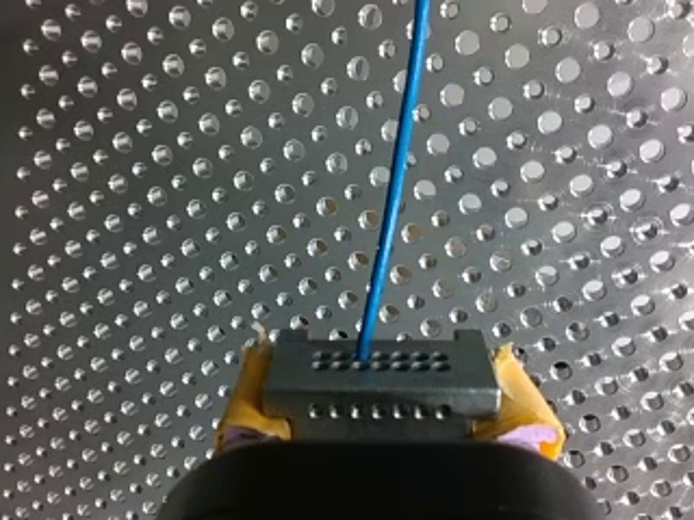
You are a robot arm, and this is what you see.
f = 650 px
In camera coordinates, pixel (148, 87) has a depth of thirty centimetres.
Checking pixel (547, 347) against pixel (133, 304), the one with less depth is pixel (547, 347).
The depth of pixel (608, 83) is twenty-five centimetres.
The camera sees pixel (580, 120) at a depth of twenty-five centimetres.
In this image, the depth of pixel (380, 334) is roughly thirty centimetres.
Pixel (456, 98) has a depth from the camera of twenty-six centimetres.
